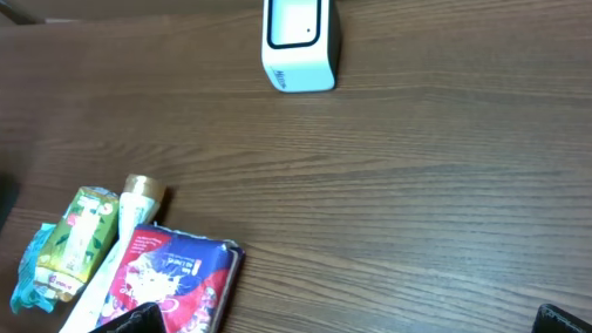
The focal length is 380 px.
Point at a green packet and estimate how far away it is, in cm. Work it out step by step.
Location: (74, 250)
Opposite edges: (45, 295), (111, 193)
Span in the image = √((111 − 45)² + (295 − 193)²) = 121 px
Real span ≈ 14.4 cm
Distance from the camera = focal length × real span ÷ span in the image = 380 × 14.4 ÷ 121 = 45.2 cm
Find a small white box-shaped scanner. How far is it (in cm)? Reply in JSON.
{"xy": [300, 46], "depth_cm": 46.4}
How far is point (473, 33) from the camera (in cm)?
48.1
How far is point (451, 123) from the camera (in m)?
0.44
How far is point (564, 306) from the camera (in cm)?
34.6
